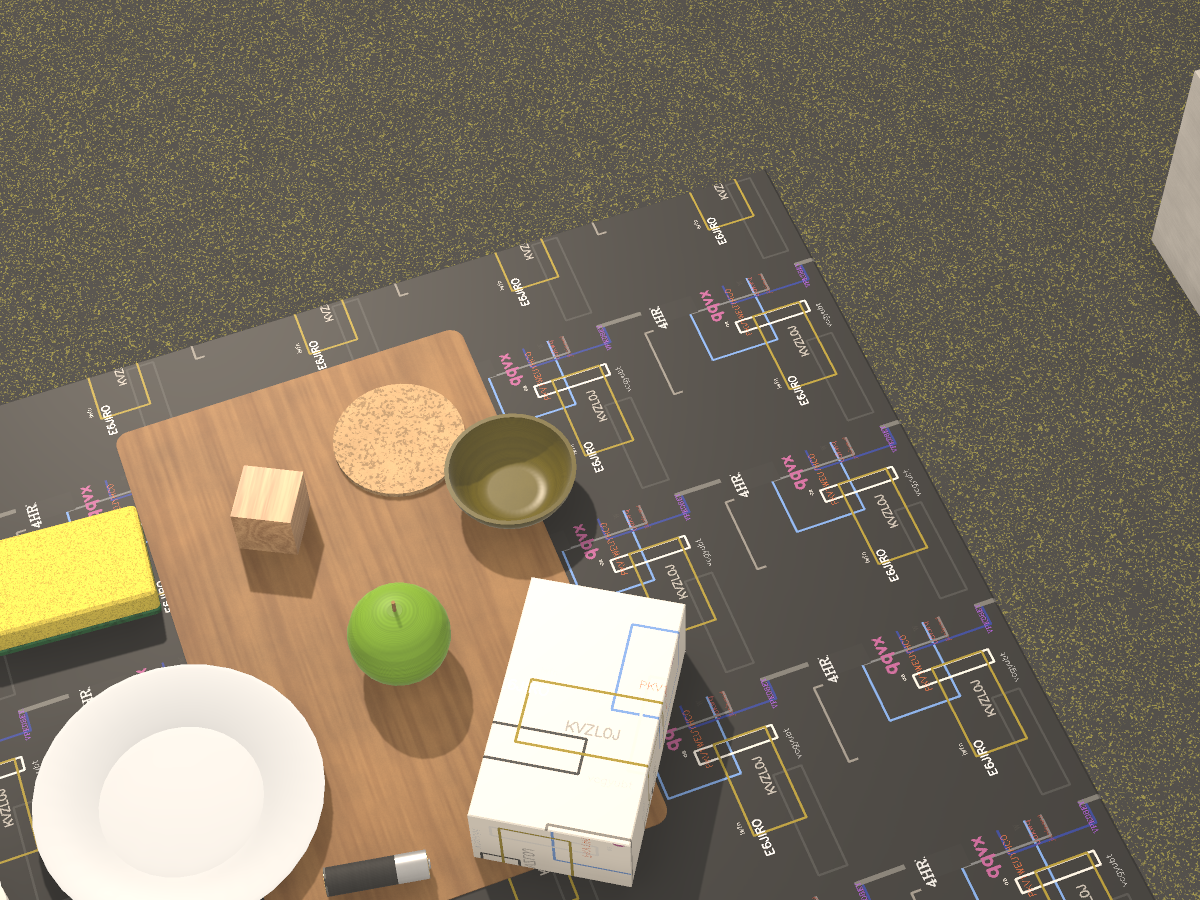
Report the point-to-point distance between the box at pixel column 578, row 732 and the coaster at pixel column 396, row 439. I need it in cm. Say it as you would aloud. twenty-nine centimetres
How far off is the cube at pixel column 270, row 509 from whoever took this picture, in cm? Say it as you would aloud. one hundred sixty-six centimetres
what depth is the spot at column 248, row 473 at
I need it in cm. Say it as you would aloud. one hundred sixty-eight centimetres
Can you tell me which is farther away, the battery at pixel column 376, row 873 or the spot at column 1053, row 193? the spot at column 1053, row 193
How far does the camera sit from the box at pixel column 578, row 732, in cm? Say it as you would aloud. one hundred fifty-four centimetres
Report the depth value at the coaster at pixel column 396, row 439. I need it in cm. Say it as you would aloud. one hundred seventy-four centimetres
